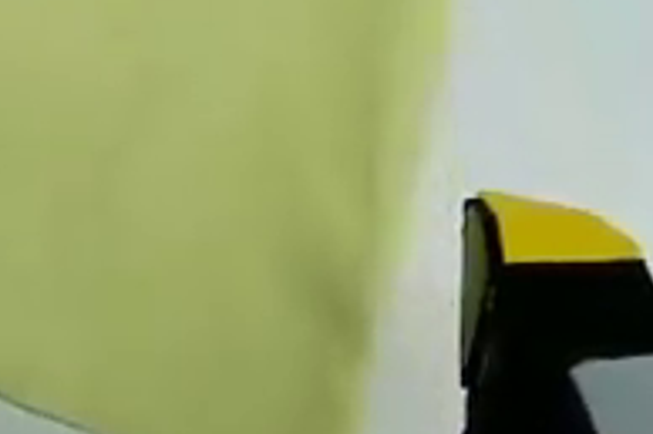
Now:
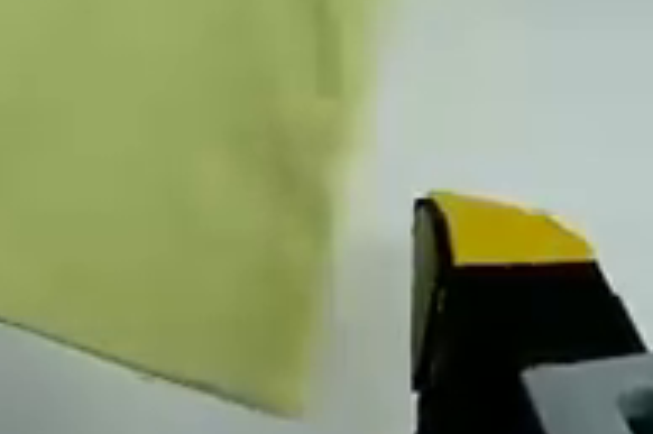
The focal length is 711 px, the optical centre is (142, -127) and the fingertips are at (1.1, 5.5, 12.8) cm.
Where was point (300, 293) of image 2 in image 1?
[335, 399]
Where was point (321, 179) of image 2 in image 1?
[358, 292]
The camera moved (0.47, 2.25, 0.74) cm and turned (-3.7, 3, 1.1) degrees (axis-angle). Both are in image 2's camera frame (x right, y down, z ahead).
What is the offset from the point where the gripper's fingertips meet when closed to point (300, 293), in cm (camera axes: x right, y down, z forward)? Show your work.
In image 1: (335, 399)
Lens distortion: too large to triangulate
Depth by eye ≈ 12.2 cm
Right of the camera ≈ 3.1 cm
Down from the camera ≈ 8.4 cm
From the fingertips = (right, down, depth) - fingertips = (3.1, 8.4, 12.2) - (1.1, 5.5, 12.8) = (2.0, 2.9, -0.6) cm
Is that point where the fingertips would close? no
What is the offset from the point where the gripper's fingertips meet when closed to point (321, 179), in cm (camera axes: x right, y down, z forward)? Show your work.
In image 1: (358, 292)
Lens distortion: too large to triangulate
Depth by eye ≈ 13.5 cm
Right of the camera ≈ 3.7 cm
Down from the camera ≈ 6.4 cm
From the fingertips = (right, down, depth) - fingertips = (3.7, 6.4, 13.5) - (1.1, 5.5, 12.8) = (2.6, 0.9, 0.7) cm
Is that point where the fingertips would close? maybe
